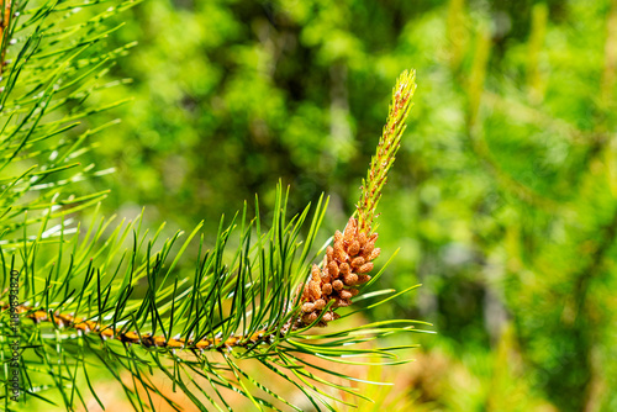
Operator: the depth at the conifer sprig near (357, 231)?
Robot: Roughly 262 mm.
Operator: Verify: the spot at pixel (386, 149) has smaller depth from the camera than the spot at pixel (4, 16).
Robot: Yes.
Operator: Give me the direct distance from the spot at pixel (360, 246) to the brown pollen cone near (339, 274).
Robot: Roughly 13 mm.
Operator: Quick one: depth of the brown pollen cone?
Robot: Roughly 263 mm.
Operator: Say the depth of the spot at pixel (360, 246).
Robot: Roughly 262 mm.
Operator: From the camera, how far is the spot at pixel (326, 278)?
Robot: Roughly 264 mm.
